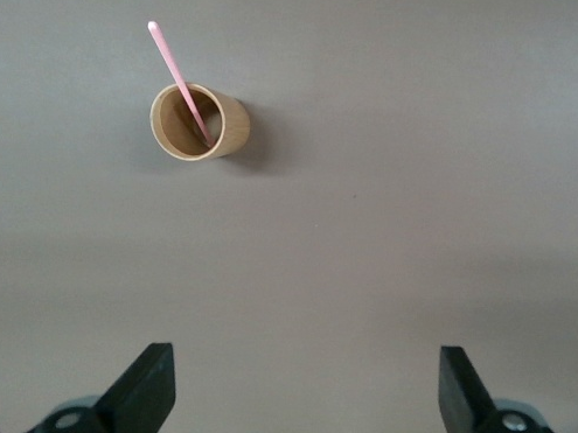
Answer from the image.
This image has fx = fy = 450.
lateral offset of the cup from the gripper fingers?
=> left: 17.4 centimeters
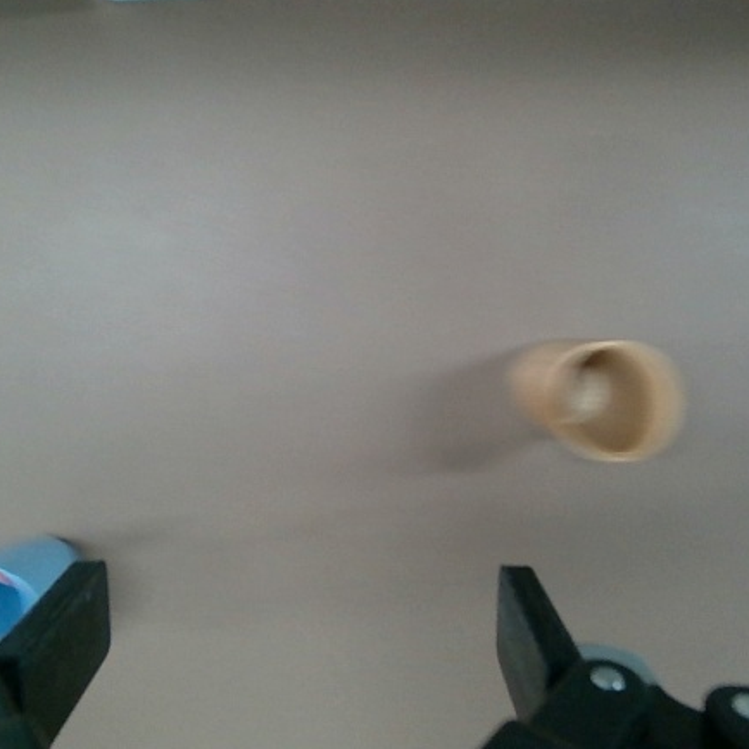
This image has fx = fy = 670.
lateral offset of the brown cup from the gripper fingers?
=> right: 21.6 centimeters
